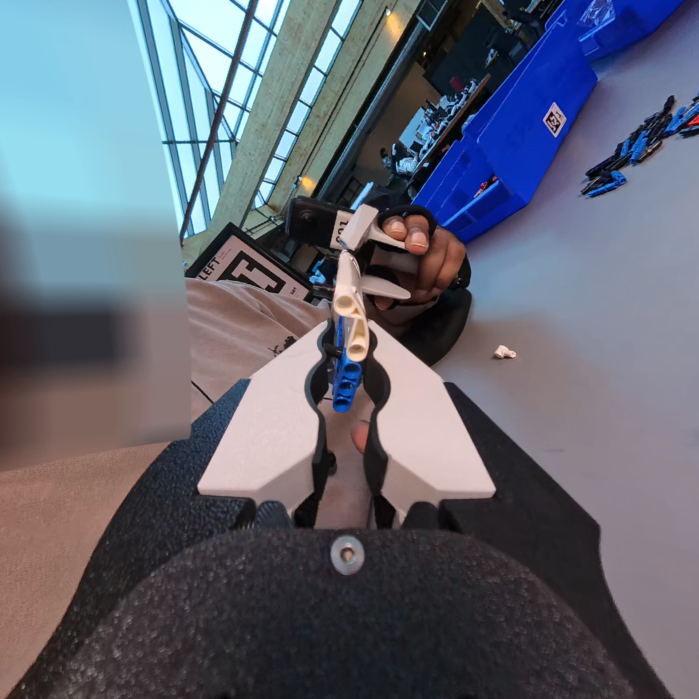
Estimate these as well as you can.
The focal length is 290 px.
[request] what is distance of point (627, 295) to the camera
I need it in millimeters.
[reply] Its depth is about 175 millimeters.
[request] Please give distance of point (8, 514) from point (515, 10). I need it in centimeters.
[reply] They're about 526.8 centimeters apart.
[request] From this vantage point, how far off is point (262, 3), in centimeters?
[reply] About 452.3 centimeters.
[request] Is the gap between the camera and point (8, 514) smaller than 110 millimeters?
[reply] No.
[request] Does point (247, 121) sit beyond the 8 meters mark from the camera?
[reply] No.
